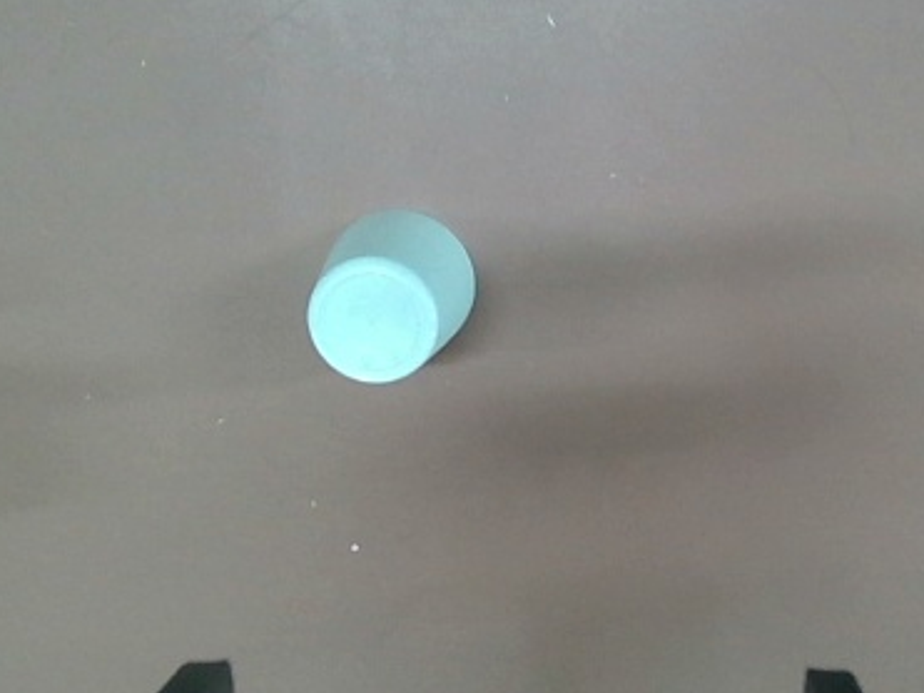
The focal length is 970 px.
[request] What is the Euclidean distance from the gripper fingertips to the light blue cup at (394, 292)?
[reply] The Euclidean distance from the gripper fingertips to the light blue cup at (394, 292) is 271mm.
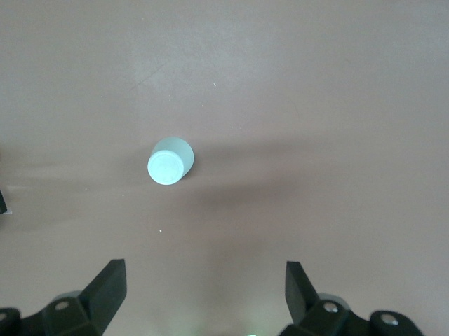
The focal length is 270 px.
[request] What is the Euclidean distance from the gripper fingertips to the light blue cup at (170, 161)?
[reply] The Euclidean distance from the gripper fingertips to the light blue cup at (170, 161) is 275mm.
